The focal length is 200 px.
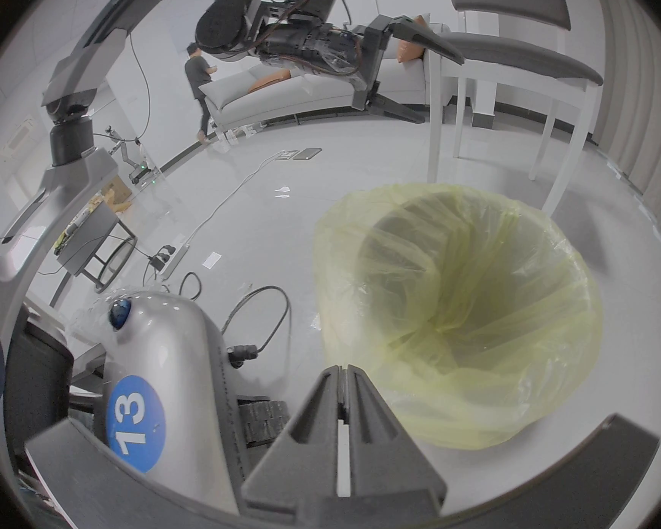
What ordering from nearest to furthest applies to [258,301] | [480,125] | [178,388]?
[178,388] → [258,301] → [480,125]

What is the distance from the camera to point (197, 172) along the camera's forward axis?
151.4cm

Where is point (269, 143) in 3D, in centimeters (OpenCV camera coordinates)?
(-49.2, -96.8, 140.1)

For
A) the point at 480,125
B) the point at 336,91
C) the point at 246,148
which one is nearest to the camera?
the point at 480,125

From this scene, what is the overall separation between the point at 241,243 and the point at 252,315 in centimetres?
29.2

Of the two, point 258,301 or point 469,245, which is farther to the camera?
point 258,301

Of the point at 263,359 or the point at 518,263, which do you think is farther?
the point at 263,359

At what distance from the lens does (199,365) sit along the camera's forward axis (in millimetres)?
159

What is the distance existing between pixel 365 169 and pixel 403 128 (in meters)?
0.583

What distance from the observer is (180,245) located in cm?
69.9

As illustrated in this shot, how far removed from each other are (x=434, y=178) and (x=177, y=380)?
2.211 ft

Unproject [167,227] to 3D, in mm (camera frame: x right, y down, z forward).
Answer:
(-934, -211, 932)

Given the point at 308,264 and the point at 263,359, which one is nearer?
the point at 263,359

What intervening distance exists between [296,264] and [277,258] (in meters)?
0.067

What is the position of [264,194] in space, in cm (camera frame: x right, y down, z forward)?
(-29.1, -30.4, 81.6)

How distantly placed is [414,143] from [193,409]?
3.814 ft

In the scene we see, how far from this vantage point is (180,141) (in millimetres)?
2499

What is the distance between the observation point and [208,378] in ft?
0.509

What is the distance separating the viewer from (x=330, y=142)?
1.064 metres

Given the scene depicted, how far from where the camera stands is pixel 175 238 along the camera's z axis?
816 millimetres

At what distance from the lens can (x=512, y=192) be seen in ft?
1.630

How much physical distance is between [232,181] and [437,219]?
3.870 feet

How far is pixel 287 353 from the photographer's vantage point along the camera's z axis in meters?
0.374
